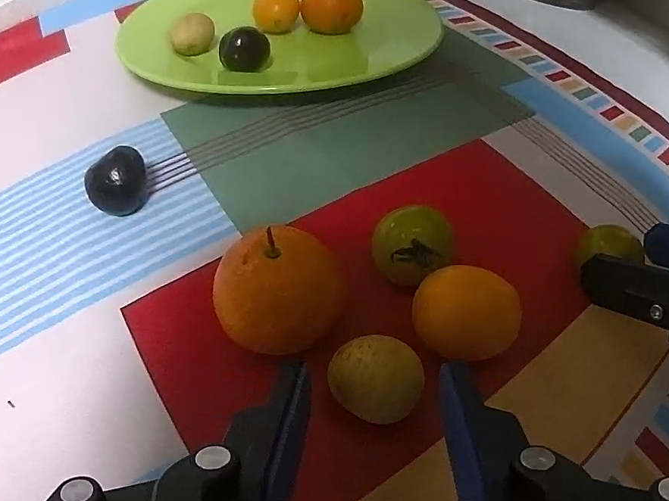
Suppose the dark fruit at (117, 192) moved straight down the image without any sideways drift. Would it end up in the right half of the frame? no
If the arms must not cross, with one working from the image's left and the other from its right, which object goes to the right arm, the green persimmon or the dark fruit at (117, 192)? the green persimmon
In a NumPy image array indexed as img[row, col] with row 0 at the top, is the row index of the dark fruit at (117, 192) smaller than that of the yellowish pear? yes
